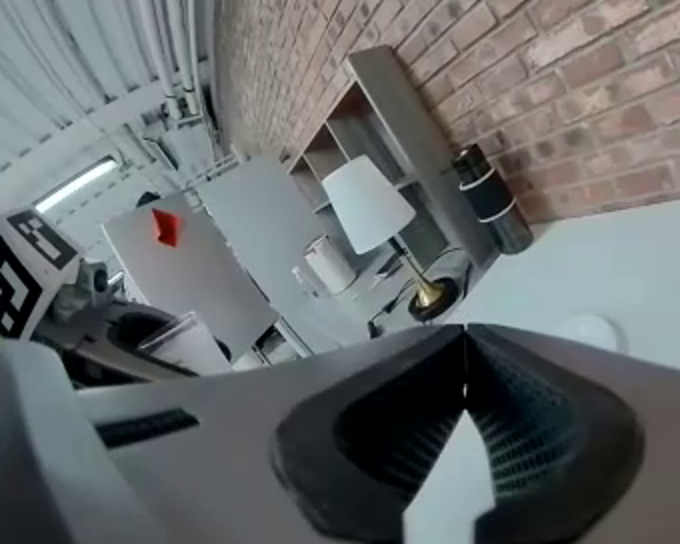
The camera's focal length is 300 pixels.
How far off is the spot at [489, 101] from whoever took this picture?
Answer: roughly 492 mm
Which of the spot at [579, 245] and the spot at [239, 203] is the camera farther from?
Answer: the spot at [239, 203]
Camera-to-spot at [467, 241] range?
Answer: roughly 684 mm
So how far is the spot at [549, 71] from the spot at [445, 131]?
Answer: roughly 325 mm
What's the z-distance of the spot at [327, 137] from the camera?
Answer: roughly 1022 mm
